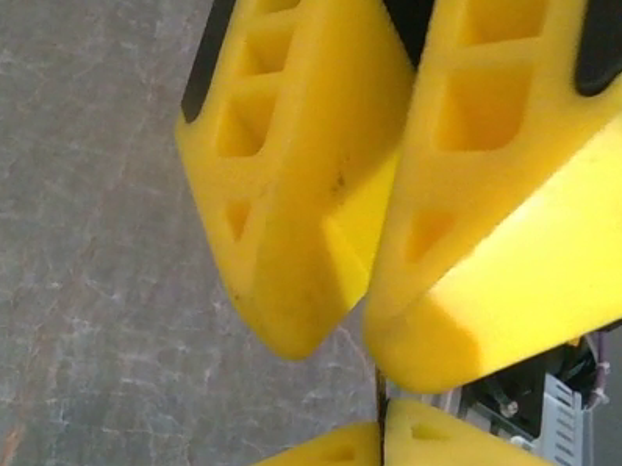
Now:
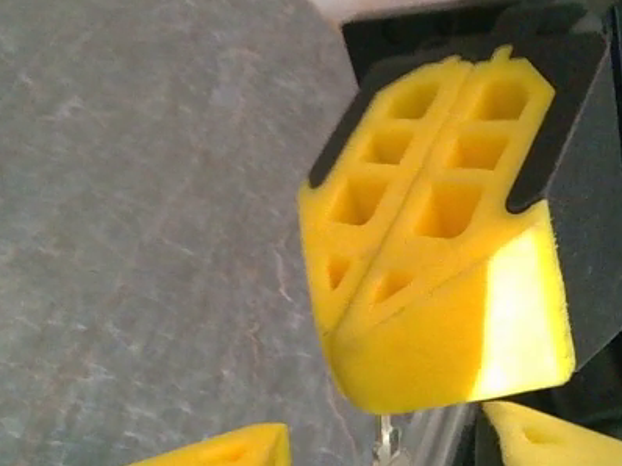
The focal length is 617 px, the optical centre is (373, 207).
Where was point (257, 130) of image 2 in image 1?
hidden
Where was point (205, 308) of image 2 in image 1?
[185, 246]
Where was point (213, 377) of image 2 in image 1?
[205, 312]
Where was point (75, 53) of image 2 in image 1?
out of view
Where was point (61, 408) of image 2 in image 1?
[51, 367]
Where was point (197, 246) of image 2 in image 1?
[166, 185]
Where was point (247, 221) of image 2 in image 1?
hidden
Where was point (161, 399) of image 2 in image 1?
[154, 342]
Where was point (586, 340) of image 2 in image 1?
on the gripper
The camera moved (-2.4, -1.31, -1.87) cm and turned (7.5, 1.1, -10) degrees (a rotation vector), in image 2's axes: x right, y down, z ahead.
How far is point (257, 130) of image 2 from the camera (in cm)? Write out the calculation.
In image 1: hidden, so can't triangulate
Estimated depth ≈ 52.1 cm
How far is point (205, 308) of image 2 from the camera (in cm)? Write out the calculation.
In image 1: (185, 246)
Lens distortion: small
Corrected for the turn = (185, 246) rotated by (-7.5, -1.1, 10) degrees = (158, 293)
Disparity in x = 158 − 205 = -47 px
Pixels from centre = 158 − 373 = -215 px
Depth = (focal length × move right − pixels from centre × move ahead) / disparity = (617 × (-2.4) − (-215) × (-1.87)) / (-47) = (-1480.8 − 402.05) / (-47) = -1882.85 / (-47) = 40.1 cm
